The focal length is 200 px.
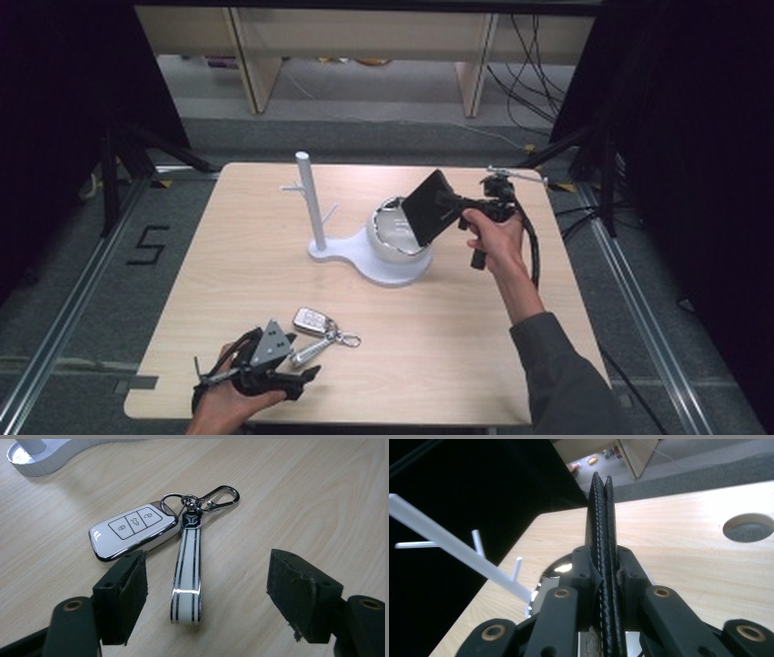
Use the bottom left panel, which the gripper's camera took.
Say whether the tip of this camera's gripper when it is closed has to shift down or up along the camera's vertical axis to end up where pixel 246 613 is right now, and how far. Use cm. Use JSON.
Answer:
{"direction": "down", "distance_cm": 3.4}

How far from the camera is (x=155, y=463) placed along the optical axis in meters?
0.205

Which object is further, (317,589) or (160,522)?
(160,522)

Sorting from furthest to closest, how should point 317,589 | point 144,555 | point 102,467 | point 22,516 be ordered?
1. point 102,467
2. point 22,516
3. point 144,555
4. point 317,589

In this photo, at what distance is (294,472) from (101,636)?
20.3 cm

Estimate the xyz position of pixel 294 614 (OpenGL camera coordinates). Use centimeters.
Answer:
(4.0, -2.5, -7.6)

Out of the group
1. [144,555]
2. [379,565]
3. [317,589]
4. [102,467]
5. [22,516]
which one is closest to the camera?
[317,589]

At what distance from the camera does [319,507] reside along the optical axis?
0.538ft

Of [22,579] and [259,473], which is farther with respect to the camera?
[259,473]

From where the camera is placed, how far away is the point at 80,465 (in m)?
0.212

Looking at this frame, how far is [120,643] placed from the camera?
6.9 cm

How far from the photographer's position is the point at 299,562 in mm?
81

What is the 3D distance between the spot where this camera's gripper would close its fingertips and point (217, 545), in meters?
0.041

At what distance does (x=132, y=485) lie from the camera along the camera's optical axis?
0.191 meters

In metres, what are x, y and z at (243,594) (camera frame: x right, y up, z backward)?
(0.034, -0.031, -0.132)

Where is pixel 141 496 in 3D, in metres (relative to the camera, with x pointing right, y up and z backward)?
(-0.048, 0.048, -0.183)

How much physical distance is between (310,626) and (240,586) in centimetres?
6.8

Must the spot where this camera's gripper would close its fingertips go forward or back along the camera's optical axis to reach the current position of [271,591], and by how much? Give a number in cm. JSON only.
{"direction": "back", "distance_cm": 2.1}

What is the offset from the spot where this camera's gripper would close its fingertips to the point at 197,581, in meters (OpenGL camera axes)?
(-0.007, -0.012, -0.004)

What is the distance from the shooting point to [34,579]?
0.148m

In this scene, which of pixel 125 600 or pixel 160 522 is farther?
pixel 160 522

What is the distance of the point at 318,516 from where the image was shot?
0.159m

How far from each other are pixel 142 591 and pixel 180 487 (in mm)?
123

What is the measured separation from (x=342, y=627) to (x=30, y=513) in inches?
9.43

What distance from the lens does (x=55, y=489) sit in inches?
7.71

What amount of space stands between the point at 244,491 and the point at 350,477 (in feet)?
0.324
